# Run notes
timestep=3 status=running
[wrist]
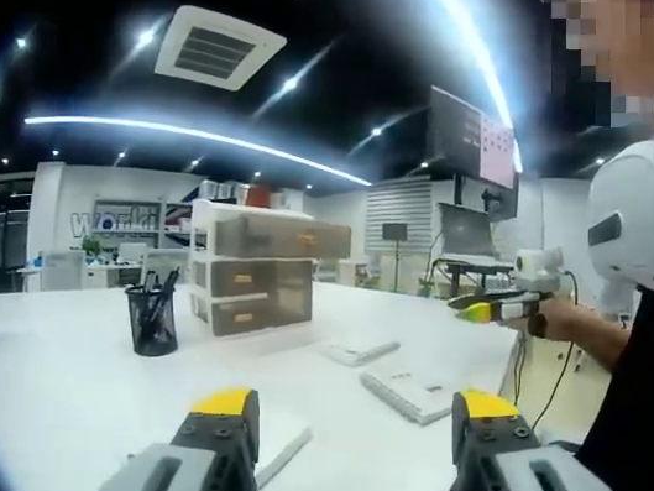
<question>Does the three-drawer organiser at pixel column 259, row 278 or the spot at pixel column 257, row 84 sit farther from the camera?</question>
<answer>The spot at pixel column 257, row 84.</answer>
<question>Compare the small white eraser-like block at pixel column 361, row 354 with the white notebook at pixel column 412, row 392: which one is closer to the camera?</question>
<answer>The white notebook.</answer>
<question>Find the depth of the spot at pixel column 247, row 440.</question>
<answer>Approximately 7.4cm.</answer>
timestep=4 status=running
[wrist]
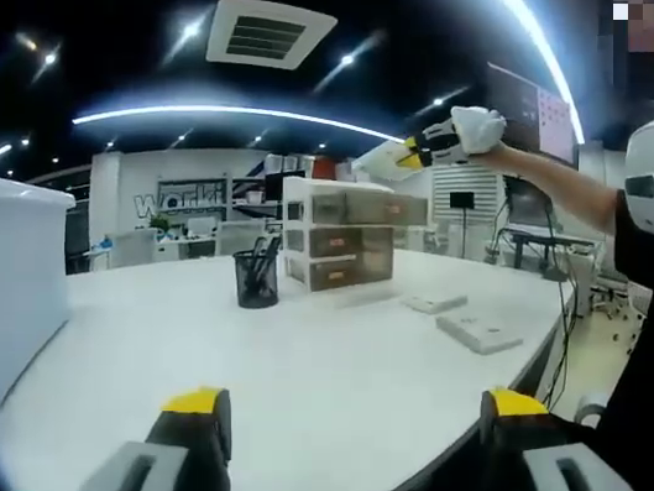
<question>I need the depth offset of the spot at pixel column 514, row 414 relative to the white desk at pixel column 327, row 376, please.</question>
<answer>Approximately -18.1cm.</answer>
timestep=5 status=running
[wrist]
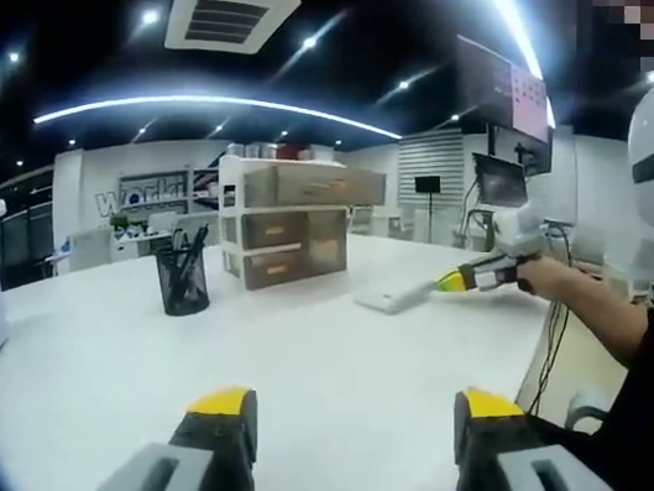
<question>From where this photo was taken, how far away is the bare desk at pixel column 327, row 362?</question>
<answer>Approximately 23.4cm.</answer>
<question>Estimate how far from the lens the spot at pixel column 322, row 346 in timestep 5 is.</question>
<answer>Approximately 26.5cm.</answer>
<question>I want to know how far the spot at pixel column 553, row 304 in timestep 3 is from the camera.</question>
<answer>Approximately 27.0cm.</answer>
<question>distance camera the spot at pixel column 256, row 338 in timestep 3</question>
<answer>Approximately 44.0cm.</answer>
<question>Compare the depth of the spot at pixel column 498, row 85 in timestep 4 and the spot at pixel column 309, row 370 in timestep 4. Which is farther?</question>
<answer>The spot at pixel column 498, row 85 in timestep 4.</answer>
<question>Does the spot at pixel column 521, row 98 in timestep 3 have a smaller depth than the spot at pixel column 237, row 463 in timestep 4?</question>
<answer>No.</answer>
